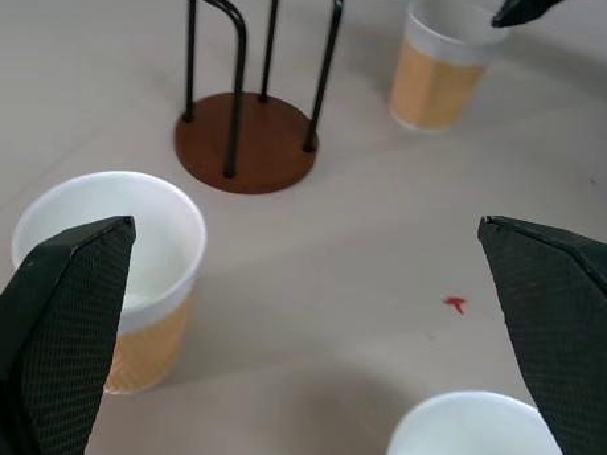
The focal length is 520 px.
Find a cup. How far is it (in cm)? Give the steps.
Location: (451, 41)
Endpoints: (399, 57), (482, 74)
Size in pixels = √((482 - 399)² + (74 - 57)²) = 85 px
Real size ≈ 6.2 cm
Distance from the camera = focal length × real size / size in pixels = 520 × 6.2 / 85 = 37.9 cm
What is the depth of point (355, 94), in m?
0.44
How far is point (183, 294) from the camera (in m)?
0.22
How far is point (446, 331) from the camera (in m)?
0.29
